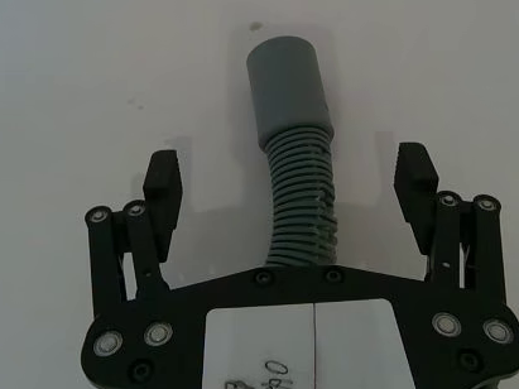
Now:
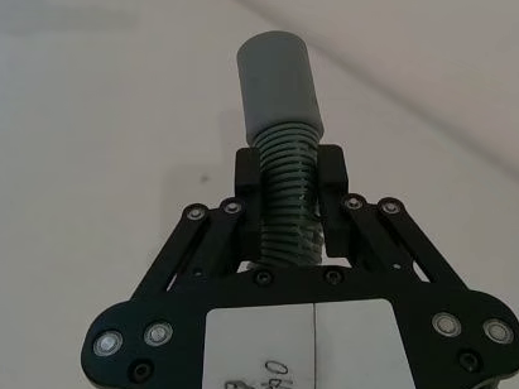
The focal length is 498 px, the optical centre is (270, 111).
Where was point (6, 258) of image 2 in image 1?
[9, 189]
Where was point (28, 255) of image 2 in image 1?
[35, 183]
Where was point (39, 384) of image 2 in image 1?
[71, 335]
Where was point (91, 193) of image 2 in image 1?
[102, 99]
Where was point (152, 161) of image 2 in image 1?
[172, 50]
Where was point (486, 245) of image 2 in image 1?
out of view
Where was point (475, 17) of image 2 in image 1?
out of view
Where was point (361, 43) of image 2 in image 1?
out of view
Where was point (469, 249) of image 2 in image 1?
out of view
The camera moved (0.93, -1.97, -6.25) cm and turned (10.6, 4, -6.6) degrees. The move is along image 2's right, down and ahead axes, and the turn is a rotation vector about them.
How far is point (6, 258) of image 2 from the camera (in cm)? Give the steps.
In image 1: (9, 189)
Lens distortion: small
Without the rotation = (9, 189) rotated by (-10.6, -4, 6.6) degrees = (-63, 257)
Shift in x = -63 − 6 = -69 px
Pixels from centre = -63 − 270 = -333 px
Depth = (focal length × move right − pixels from centre × move ahead) / shift = (498 × 0.93 − (-333) × (-6.25)) / (-69) = (463.14 − 2081.25) / (-69) = -1618.11 / (-69) = 23.5 cm
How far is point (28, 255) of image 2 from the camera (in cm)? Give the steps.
In image 1: (35, 183)
Lens distortion: small
Without the rotation = (35, 183) rotated by (-10.6, -4, 6.6) degrees = (-33, 253)
Shift in x = -33 − 28 = -61 px
Pixels from centre = -33 − 270 = -303 px
Depth = (focal length × move right − pixels from centre × move ahead) / shift = (498 × 0.93 − (-303) × (-6.25)) / (-61) = (463.14 − 1893.75) / (-61) = -1430.61 / (-61) = 23.5 cm
